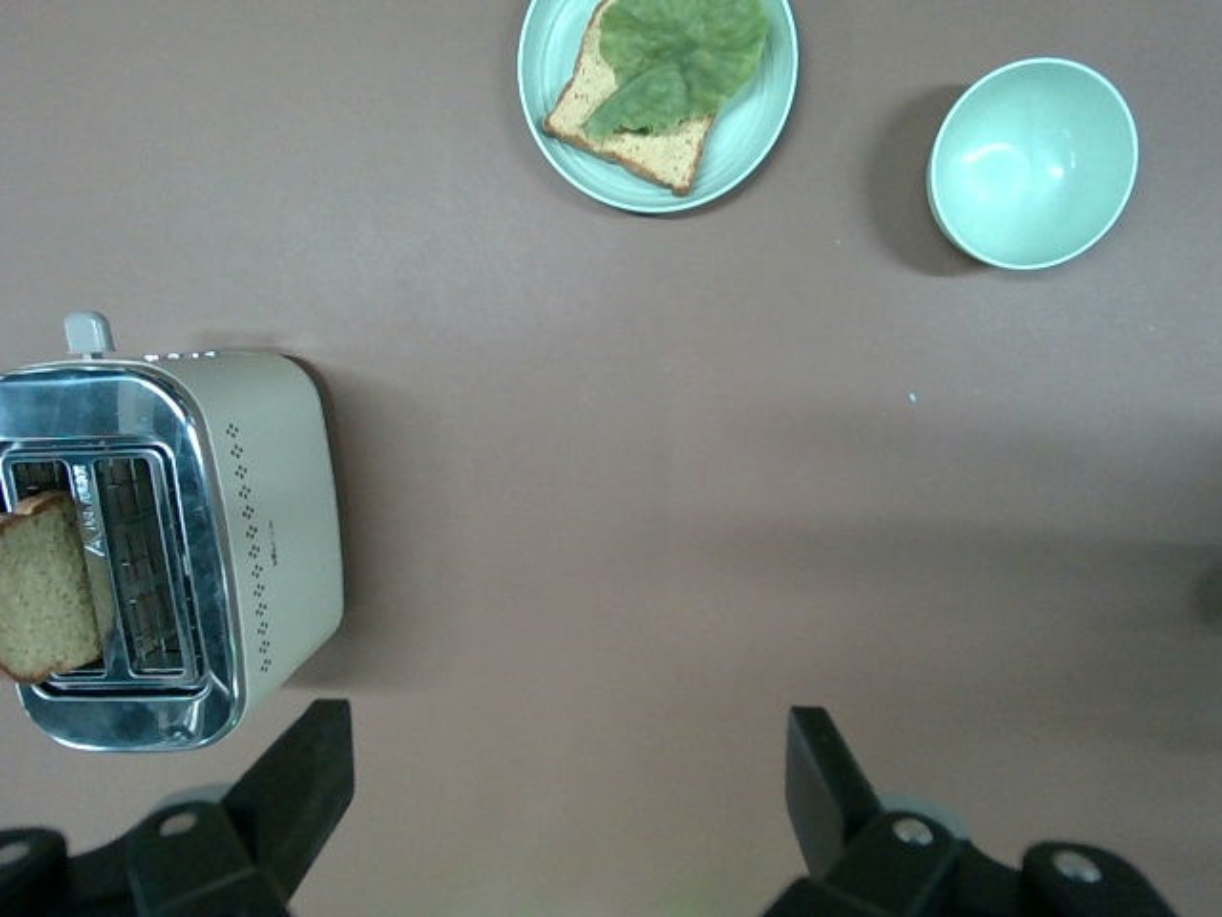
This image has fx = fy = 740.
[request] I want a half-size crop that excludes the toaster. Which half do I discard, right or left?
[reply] left
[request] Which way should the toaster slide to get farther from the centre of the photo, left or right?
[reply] left
